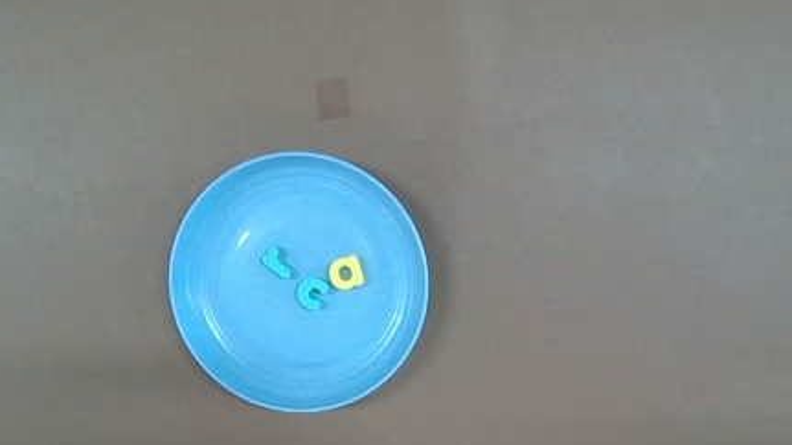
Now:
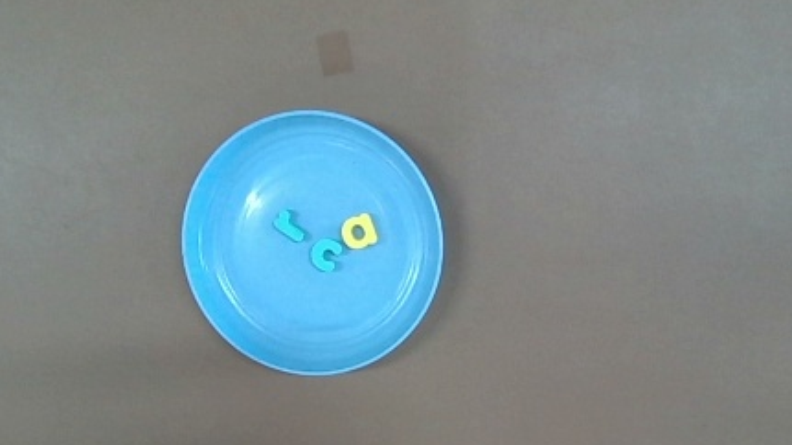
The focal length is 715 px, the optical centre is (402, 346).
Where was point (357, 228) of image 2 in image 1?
[344, 269]
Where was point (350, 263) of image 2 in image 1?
[335, 303]
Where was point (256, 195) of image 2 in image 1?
[246, 231]
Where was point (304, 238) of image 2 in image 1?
[291, 275]
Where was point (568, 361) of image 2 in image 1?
[544, 410]
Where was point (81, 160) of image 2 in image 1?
[72, 185]
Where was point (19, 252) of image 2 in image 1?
[1, 272]
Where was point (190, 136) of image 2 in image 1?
[183, 169]
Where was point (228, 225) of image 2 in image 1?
[217, 258]
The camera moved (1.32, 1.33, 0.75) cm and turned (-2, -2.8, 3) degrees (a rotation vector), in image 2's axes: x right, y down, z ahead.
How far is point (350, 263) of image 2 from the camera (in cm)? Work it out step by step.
Same point in image 1: (335, 303)
Lens distortion: small
Corrected for the turn = (335, 303) rotated by (2, 2.8, -3) degrees = (367, 281)
Shift in y = 281 - 263 = 18 px
Pixels from centre = 281 - 346 = -65 px
Depth = (focal length * move down - pixels from centre * move ahead) / shift = (715 * 1.33 - (-65) * 0.75) / 18 = (950.95 - (-48.75)) / 18 = 999.7 / 18 = 55.5 cm
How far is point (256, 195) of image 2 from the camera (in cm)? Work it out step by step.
Same point in image 1: (246, 231)
Lens distortion: small
Corrected for the turn = (246, 231) rotated by (2, 2.8, -3) degrees = (275, 214)
Shift in x = 275 - 256 = 19 px
Pixels from centre = 275 - 402 = -127 px
Depth = (focal length * move right - pixels from centre * move ahead) / shift = (715 * 1.32 - (-127) * 0.75) / 19 = (943.8 - (-95.25)) / 19 = 1039.05 / 19 = 54.7 cm
